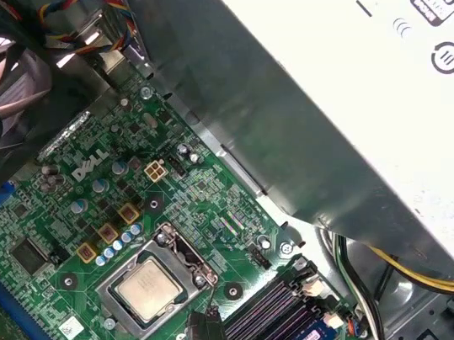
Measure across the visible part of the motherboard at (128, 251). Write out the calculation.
True size: about 16.3 cm
Edges: (31, 339), (224, 166)
Size in pixels = sqrt((224 - 31)^2 + (339 - 166)^2) = 259 px
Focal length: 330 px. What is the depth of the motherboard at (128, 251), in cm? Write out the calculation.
Distance from the camera = focal length * true size / size in pixels = 330 * 16.3 / 259 = 20.8 cm
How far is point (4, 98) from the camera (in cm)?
15.8
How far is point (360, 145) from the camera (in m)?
0.070
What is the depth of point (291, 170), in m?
0.125
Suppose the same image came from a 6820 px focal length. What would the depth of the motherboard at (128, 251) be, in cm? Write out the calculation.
Distance from the camera = focal length * true size / size in pixels = 6820 * 16.3 / 259 = 429.2 cm
